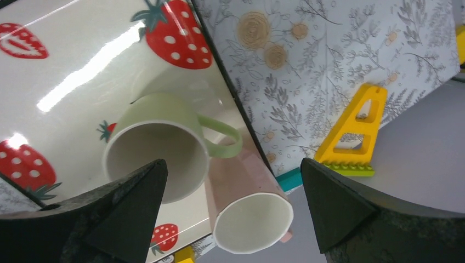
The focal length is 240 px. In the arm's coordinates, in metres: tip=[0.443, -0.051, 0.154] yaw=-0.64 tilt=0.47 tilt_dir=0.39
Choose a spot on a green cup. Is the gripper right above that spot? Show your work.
Green cup: at (157, 132)
Where the gripper would land: (202, 94)
Gap right in the picture: about -0.055 m
Gap up in the picture: about -0.032 m
Picture right, in the arm's axes = (cos(yaw), sin(yaw)) = (cos(-0.64), sin(-0.64)) = (0.802, -0.597)
Picture up, in the arm's axes = (-sin(yaw), cos(yaw)) = (0.597, 0.802)
Move = gap right * picture right + gap up * picture up = -0.055 * (0.802, -0.597) + (-0.032) * (0.597, 0.802) = (-0.063, 0.007) m
New position = tip + move = (0.443, -0.051) + (-0.063, 0.007) = (0.380, -0.044) m
Distance to move = sqrt((-0.063)^2 + 0.007^2) = 0.063 m
Lined up (within 0.02 m)? 0.063 >= 0.02, so no
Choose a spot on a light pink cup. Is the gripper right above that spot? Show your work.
Light pink cup: at (250, 212)
Where the gripper would land: (202, 94)
Gap right in the picture: about 0.036 m
Gap up in the picture: about -0.119 m
Picture right, in the arm's axes = (cos(yaw), sin(yaw)) = (cos(-0.64), sin(-0.64)) = (0.802, -0.597)
Picture up, in the arm's axes = (-sin(yaw), cos(yaw)) = (0.597, 0.802)
Move = gap right * picture right + gap up * picture up = 0.036 * (0.802, -0.597) + (-0.119) * (0.597, 0.802) = (-0.042, -0.117) m
New position = tip + move = (0.443, -0.051) + (-0.042, -0.117) = (0.401, -0.168) m
Distance to move = sqrt((-0.042)^2 + (-0.117)^2) = 0.124 m
Lined up (within 0.02 m)? 0.124 >= 0.02, so no
